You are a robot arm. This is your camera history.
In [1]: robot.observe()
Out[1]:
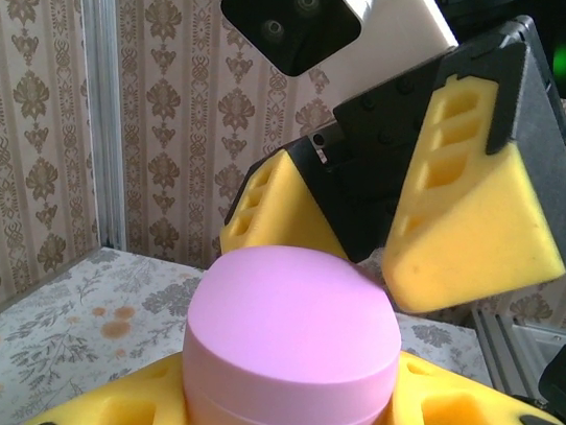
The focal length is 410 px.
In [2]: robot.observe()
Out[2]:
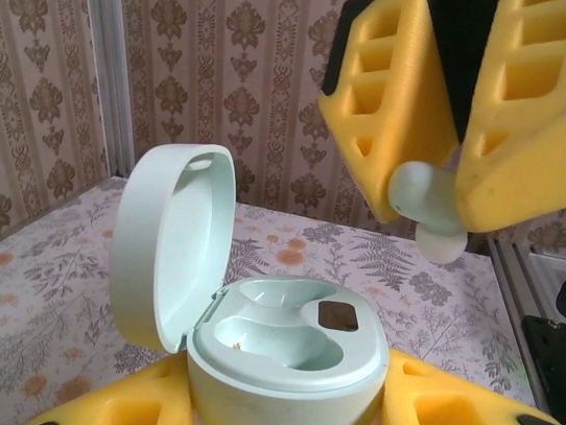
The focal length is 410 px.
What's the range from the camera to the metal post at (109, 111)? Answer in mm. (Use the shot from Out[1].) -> 761
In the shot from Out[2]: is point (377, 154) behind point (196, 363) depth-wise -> Yep
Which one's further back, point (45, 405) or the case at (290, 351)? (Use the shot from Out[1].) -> point (45, 405)
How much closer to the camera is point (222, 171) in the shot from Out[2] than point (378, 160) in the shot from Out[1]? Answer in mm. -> 61
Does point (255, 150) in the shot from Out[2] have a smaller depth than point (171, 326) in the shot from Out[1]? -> Nope
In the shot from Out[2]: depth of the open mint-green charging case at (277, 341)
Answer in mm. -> 84
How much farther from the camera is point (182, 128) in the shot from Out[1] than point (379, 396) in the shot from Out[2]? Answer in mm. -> 681
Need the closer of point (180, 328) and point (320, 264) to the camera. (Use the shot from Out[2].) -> point (180, 328)
